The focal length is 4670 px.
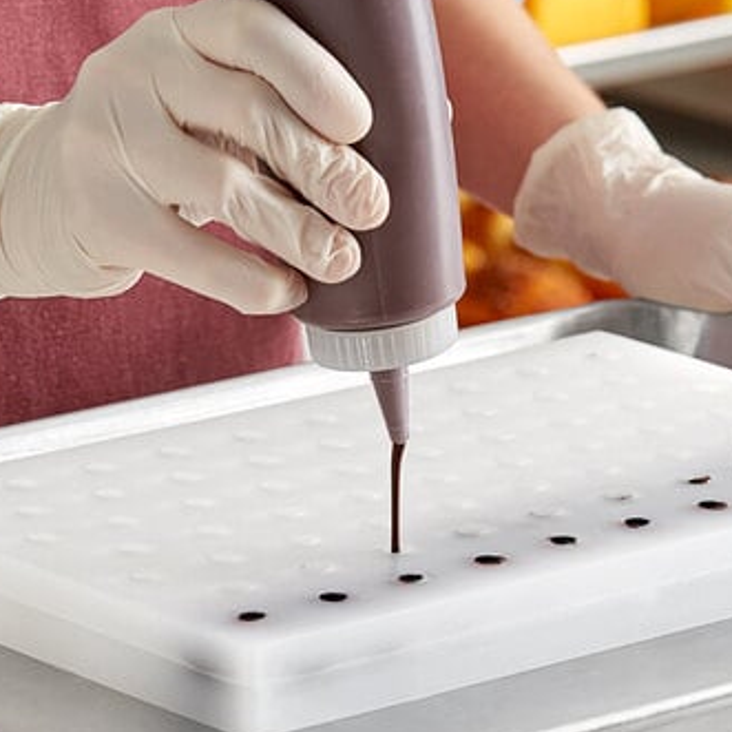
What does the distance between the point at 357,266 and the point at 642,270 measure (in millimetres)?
1017

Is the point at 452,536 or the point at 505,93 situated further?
the point at 505,93

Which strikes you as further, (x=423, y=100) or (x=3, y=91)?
(x=3, y=91)

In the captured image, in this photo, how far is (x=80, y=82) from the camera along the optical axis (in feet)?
7.83

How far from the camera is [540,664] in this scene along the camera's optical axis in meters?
2.20

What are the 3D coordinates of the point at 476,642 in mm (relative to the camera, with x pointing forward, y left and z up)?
(2170, -51, -128)

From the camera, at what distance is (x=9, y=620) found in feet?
7.50

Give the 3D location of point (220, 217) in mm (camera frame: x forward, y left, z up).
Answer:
(2323, 73, 74)

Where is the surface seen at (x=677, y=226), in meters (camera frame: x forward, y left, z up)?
(3.14, -0.21, 0.09)

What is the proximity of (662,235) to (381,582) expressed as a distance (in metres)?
0.97

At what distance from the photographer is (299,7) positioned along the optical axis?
2.15m

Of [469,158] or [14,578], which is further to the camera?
[469,158]

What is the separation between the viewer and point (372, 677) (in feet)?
6.99

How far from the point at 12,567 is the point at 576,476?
1.13 feet

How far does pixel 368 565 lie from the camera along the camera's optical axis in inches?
89.2

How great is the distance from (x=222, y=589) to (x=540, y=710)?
0.20m

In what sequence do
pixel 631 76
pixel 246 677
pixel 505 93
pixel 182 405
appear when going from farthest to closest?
pixel 631 76 > pixel 505 93 > pixel 182 405 > pixel 246 677

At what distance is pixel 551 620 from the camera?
2.20 meters

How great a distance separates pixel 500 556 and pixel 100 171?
0.95ft

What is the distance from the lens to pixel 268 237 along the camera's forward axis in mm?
2230

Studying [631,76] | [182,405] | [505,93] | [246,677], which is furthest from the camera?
[631,76]

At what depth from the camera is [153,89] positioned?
90.6 inches

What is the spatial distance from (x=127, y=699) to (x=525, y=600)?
7.6 inches
